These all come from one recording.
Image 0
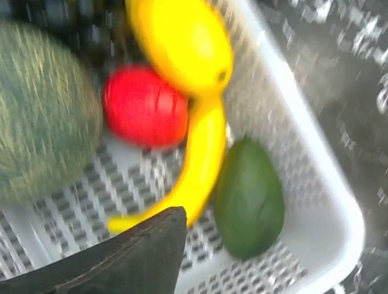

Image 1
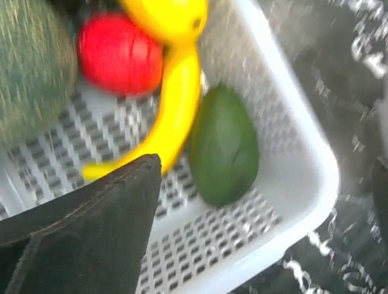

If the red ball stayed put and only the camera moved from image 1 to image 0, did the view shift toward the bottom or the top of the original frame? the top
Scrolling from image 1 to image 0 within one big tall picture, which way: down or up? up
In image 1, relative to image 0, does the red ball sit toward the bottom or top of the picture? top
